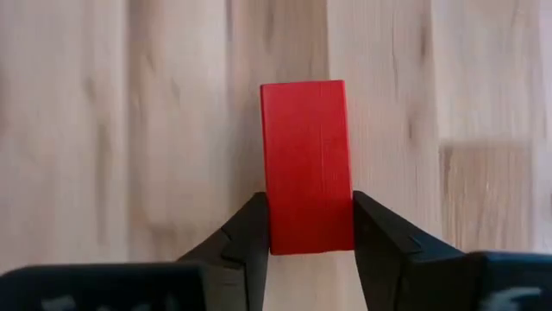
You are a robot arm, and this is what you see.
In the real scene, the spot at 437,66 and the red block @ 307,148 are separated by 0.069m, point to point.
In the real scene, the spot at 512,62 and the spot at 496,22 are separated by 0.018m, point to point.
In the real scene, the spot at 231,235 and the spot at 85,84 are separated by 0.100m, point to point.
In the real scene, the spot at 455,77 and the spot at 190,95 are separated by 0.112m, point to point.
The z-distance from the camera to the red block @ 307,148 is 0.096m.
